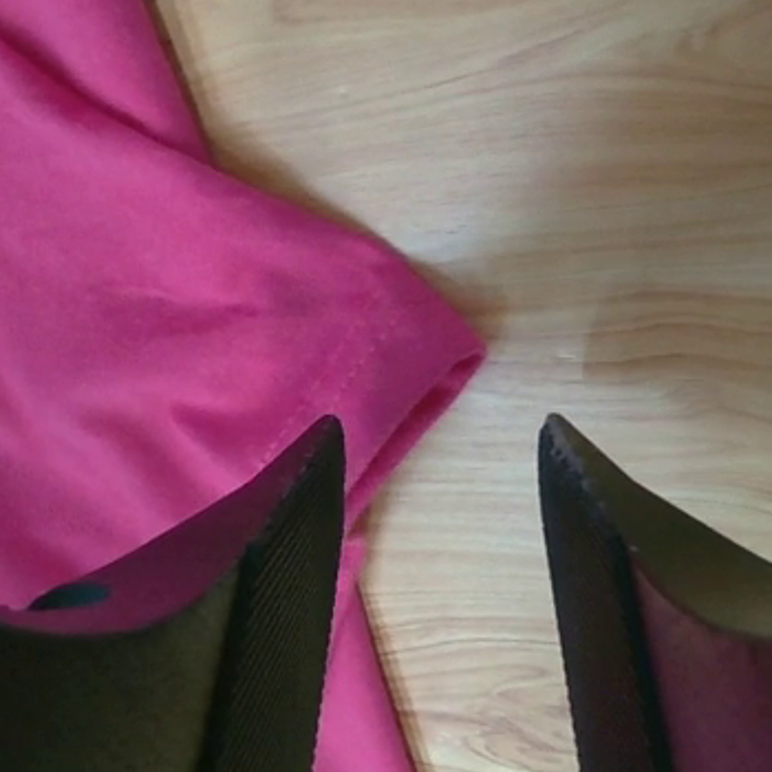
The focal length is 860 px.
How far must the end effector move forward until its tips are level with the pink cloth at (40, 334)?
Still 4.2 cm.

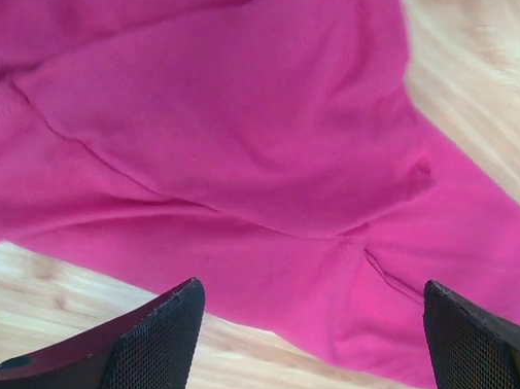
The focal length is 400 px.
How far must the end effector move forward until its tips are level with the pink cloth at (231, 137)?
Still 10.8 cm.

